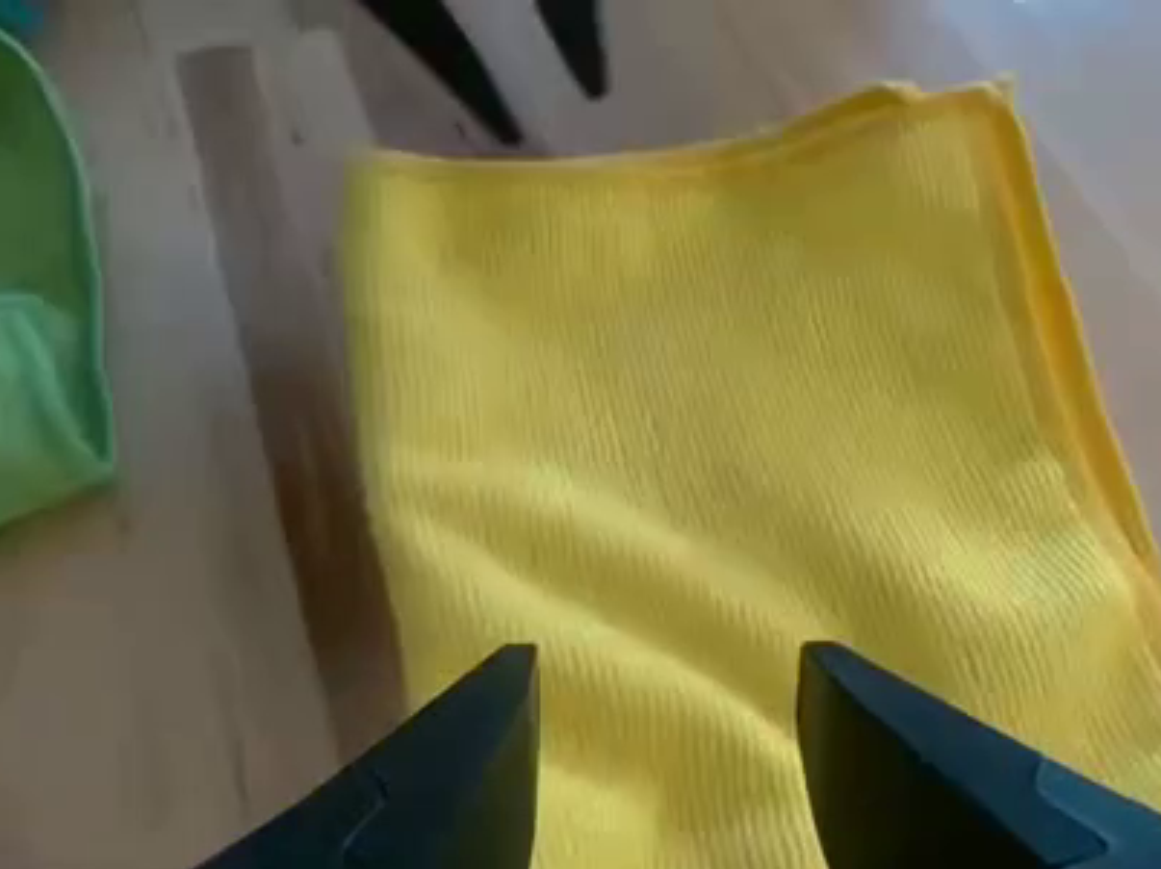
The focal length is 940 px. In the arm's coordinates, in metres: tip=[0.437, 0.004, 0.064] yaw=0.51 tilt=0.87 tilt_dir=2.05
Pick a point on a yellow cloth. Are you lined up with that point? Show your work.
Yellow cloth: pixel (737, 443)
Spot straight below the gripper: (631, 814)
Error right in the picture ≈ 0.025 m
Error up in the picture ≈ 0.081 m
Picture right, in the arm's axes = (cos(yaw), sin(yaw)) = (cos(0.51), sin(0.51)) = (0.873, 0.488)
Picture up, in the arm's axes = (-sin(yaw), cos(yaw)) = (-0.488, 0.873)
Move = error right × picture right + error up × picture up = 0.025 × (0.873, 0.488) + 0.081 × (-0.488, 0.873) = (-0.018, 0.083) m
New position = tip + move = (0.437, 0.004) + (-0.018, 0.083) = (0.419, 0.087) m
Distance to move = √((-0.018)² + 0.083²) = 0.085 m
Lined up (within 0.02 m)? 0.085 ≥ 0.02, so no
